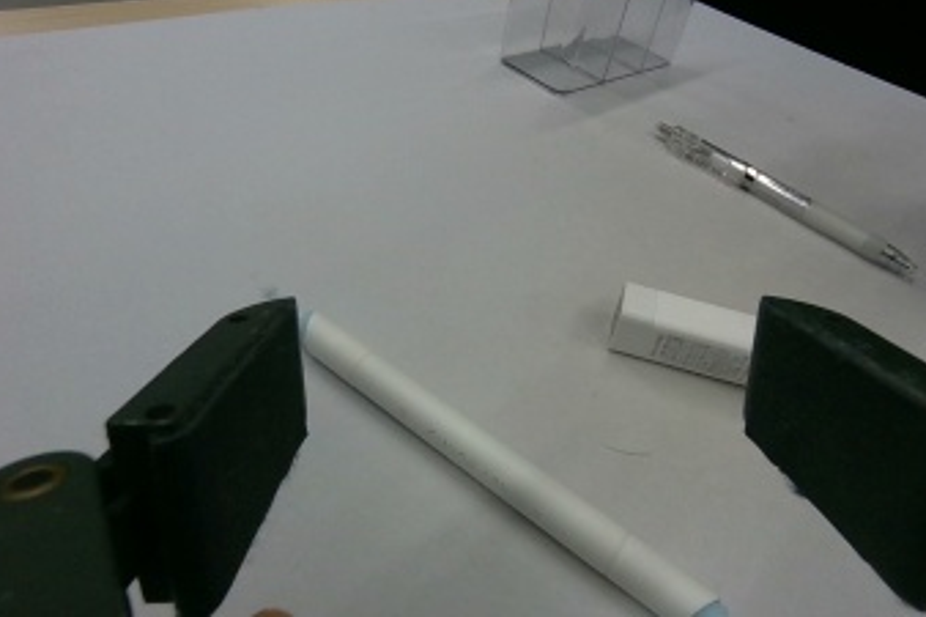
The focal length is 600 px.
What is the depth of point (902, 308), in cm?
26.2
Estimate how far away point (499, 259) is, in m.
0.247
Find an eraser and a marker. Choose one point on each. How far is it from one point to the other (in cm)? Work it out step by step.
Eraser: pixel (683, 333), depth ≈ 20.1 cm
Marker: pixel (502, 475), depth ≈ 16.3 cm
Difference in the image plane ≈ 7.2 cm
Depth difference = 20.1 − 16.3 = 3.8 cm
Total distance = √(difference in the image plane² + depth difference²) = √(7.2² + 3.8²) = 8.1 cm
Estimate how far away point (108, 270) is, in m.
0.209
